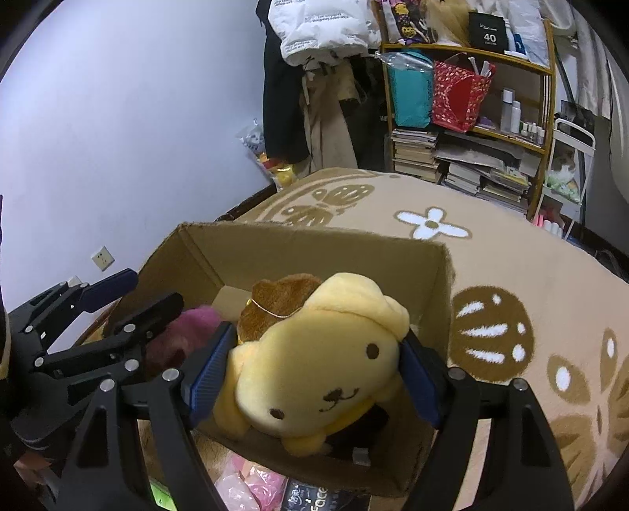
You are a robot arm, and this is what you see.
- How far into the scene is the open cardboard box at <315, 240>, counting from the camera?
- Approx. 0.174 meters
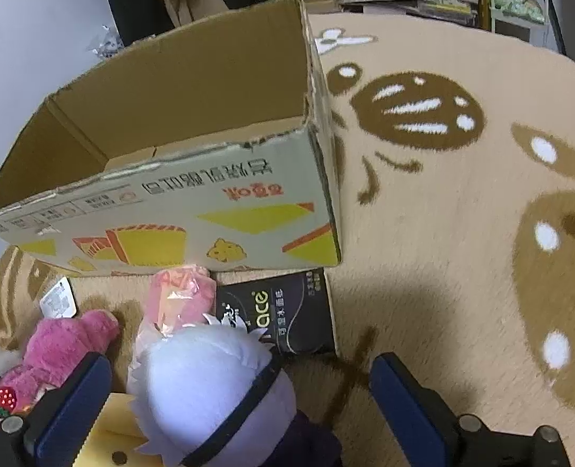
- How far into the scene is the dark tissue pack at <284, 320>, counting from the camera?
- Approx. 0.163 meters
